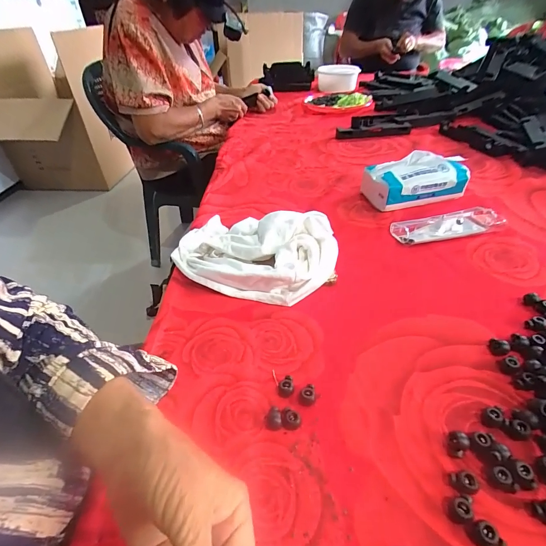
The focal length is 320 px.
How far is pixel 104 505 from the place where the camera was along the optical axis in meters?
0.240

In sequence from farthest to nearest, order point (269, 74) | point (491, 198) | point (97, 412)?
point (269, 74) > point (491, 198) > point (97, 412)

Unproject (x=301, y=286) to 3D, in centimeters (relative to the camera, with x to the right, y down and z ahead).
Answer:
(3.5, 1.7, 39.8)

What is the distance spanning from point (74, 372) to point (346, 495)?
225 millimetres

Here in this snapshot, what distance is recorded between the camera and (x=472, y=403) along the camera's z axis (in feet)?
0.953

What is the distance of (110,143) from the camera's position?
1.680m

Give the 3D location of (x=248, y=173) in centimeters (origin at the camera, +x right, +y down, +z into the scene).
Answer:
(-5.3, -21.7, 70.1)

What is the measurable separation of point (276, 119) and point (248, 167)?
0.361 m

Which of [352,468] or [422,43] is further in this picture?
[422,43]

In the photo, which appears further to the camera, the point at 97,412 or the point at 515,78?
the point at 515,78

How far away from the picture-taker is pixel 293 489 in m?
0.250

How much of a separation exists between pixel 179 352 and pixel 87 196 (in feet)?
5.779

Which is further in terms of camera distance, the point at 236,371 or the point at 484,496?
the point at 236,371

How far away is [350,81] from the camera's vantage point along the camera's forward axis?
118.6 cm

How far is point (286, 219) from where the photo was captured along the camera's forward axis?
42.6 centimetres

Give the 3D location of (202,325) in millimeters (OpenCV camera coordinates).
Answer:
(-83, 61, 376)

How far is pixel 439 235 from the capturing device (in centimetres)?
47.5

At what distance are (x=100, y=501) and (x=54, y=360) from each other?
0.111 metres

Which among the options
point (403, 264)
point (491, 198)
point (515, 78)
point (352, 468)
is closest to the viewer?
point (352, 468)

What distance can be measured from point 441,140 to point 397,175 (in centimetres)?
36.7

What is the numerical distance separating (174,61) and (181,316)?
76.8 cm

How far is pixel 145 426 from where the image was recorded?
20.4cm

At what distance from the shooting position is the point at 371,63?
4.694ft
